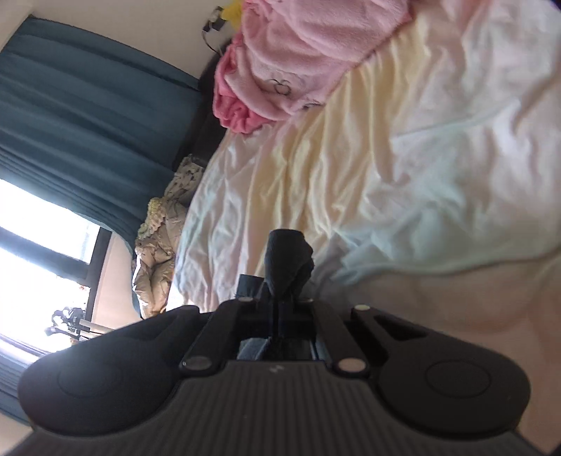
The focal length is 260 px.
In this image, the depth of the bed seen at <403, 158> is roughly 21cm.
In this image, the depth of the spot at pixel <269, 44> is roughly 37cm.
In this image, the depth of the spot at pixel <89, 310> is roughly 142cm.
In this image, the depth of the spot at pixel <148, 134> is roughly 149cm.
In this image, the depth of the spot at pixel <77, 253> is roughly 147cm.
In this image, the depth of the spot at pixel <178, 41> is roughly 123cm.
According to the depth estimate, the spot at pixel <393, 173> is 22cm from the camera.
